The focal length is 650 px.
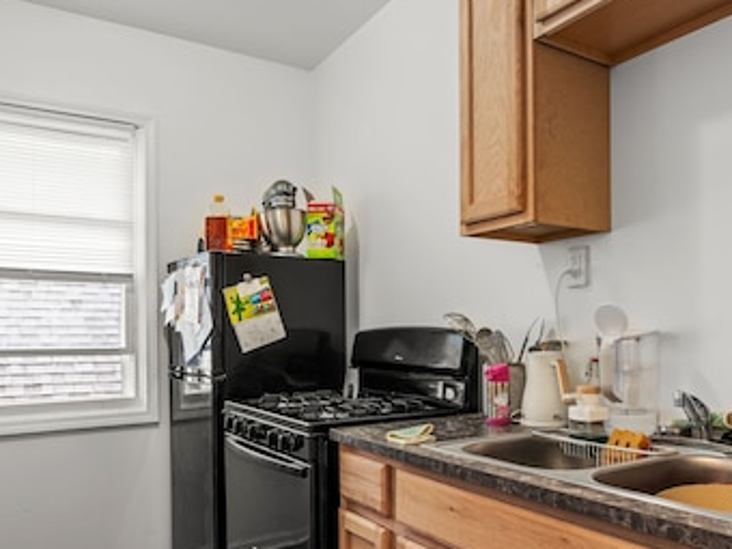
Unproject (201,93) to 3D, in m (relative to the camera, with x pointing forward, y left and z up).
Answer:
(3.36, 0.79, 0.87)

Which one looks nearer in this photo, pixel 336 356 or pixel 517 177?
pixel 517 177

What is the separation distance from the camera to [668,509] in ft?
2.97

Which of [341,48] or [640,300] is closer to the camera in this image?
[640,300]

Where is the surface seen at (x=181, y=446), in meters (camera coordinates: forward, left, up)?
(2.92, 0.82, -0.78)

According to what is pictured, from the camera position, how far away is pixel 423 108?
2.67 m

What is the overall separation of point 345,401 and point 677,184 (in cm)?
128

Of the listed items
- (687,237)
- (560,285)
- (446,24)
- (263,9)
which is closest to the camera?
(687,237)

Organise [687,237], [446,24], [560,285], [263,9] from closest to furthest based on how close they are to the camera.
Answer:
[687,237]
[560,285]
[446,24]
[263,9]

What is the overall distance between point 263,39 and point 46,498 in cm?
233

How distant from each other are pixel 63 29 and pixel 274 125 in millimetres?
1001

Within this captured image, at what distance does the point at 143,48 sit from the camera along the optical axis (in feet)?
10.6

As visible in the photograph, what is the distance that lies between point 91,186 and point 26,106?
0.40 meters

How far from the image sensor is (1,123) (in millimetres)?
2984

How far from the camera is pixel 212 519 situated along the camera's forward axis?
2.56 metres

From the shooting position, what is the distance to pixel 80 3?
3016 mm

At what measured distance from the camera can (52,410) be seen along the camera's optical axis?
295 centimetres

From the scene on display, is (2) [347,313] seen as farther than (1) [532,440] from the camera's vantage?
Yes

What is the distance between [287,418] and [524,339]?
80cm

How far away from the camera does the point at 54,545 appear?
2.86 metres

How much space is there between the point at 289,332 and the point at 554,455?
4.51 feet

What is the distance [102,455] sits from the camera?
2991mm

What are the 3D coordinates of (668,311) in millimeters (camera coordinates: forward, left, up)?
(1623, -781, -95)
